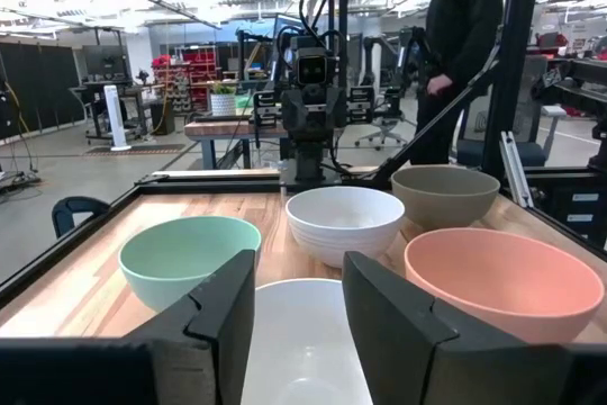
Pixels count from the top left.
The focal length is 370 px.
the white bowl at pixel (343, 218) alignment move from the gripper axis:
9.2 cm to the right / 14.3 cm down.
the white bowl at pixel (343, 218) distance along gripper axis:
39.5 cm.
